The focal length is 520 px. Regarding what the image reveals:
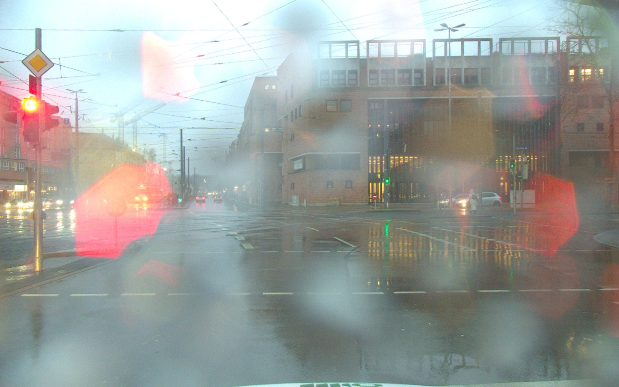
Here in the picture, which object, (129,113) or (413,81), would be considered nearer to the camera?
(129,113)

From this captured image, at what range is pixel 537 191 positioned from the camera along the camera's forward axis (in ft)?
144

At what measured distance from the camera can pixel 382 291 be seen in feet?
26.5

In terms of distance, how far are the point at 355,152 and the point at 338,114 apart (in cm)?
503

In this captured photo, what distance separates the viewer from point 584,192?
65.5 metres

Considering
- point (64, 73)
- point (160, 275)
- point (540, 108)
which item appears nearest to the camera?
point (160, 275)

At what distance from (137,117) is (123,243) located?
544 cm

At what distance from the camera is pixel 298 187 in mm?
72384

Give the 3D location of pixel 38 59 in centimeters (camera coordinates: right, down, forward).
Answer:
(-542, -246, 1022)

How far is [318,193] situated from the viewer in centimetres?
6679

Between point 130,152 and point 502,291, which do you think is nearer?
point 502,291

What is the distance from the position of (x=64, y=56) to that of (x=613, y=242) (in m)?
16.9

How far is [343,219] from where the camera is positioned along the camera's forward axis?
31008 millimetres

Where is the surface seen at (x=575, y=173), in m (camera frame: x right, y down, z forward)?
(32.86, -2.03, 65.41)

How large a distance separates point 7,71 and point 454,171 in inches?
1434

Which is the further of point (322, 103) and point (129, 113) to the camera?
point (322, 103)

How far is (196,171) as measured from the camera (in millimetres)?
57177

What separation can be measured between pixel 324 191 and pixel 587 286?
58.1m

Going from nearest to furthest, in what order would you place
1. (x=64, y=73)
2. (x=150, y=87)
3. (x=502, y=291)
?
(x=502, y=291)
(x=64, y=73)
(x=150, y=87)

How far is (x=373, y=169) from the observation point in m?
66.8

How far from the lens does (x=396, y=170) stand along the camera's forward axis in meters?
65.3

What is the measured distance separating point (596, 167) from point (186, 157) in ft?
164

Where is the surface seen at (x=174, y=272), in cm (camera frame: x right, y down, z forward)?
(-270, 152, 1006)
